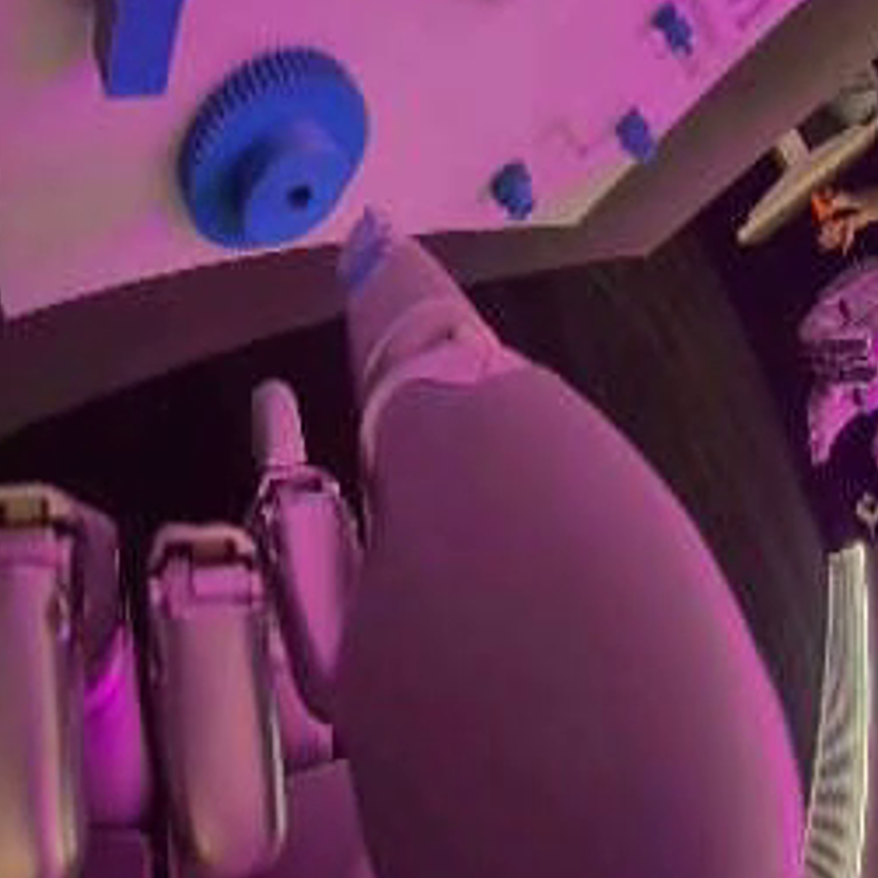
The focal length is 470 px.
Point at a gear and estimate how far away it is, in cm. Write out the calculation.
Location: (274, 148)
Opposite edges: (197, 229), (348, 78)
Size in the image = √((348 - 197)² + (229 - 78)²) = 214 px
Physical size ≈ 5.7 cm
Distance from the camera = focal length × physical size / size in the image = 470 × 5.7 / 214 = 12.5 cm
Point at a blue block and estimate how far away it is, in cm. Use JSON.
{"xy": [138, 8], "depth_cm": 5.6}
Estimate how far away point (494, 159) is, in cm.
21.8
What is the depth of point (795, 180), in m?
1.076
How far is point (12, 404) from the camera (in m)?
0.156
